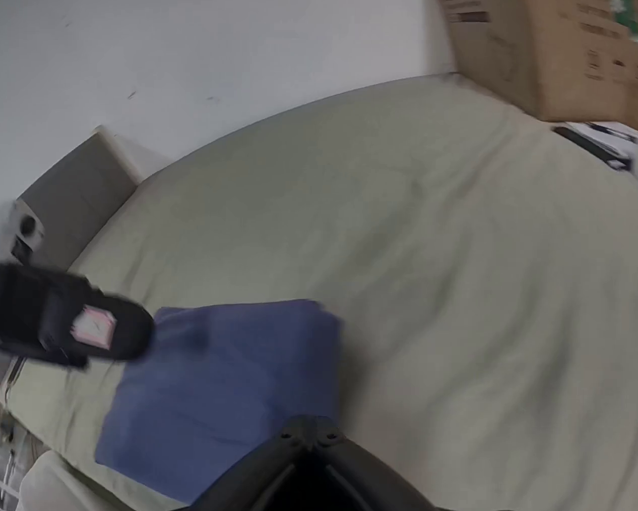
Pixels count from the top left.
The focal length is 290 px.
If I'm looking through this camera, how far away is the shirt at pixel [232, 372]? A rough figure will do.

8 inches

If I'm looking through this camera, how far away is the spot at pixel [271, 102]? A rough figure will do.

41 inches

If I'm looking through this camera, how far away is the spot at pixel [426, 345]? A rough figure will do.

8 inches

